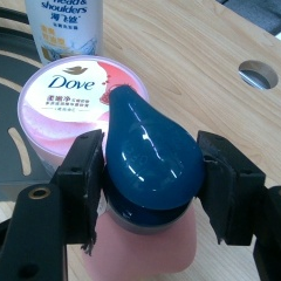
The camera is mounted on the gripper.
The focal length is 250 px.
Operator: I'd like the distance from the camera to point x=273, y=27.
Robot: Approximately 144.7 cm
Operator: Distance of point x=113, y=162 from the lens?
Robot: Approximately 9.2 cm
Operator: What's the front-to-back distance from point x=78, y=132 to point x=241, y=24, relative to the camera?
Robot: Approximately 20.8 cm
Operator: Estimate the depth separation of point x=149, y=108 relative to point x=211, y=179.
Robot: Approximately 2.3 cm
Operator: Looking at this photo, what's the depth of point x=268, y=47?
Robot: Approximately 35.7 cm
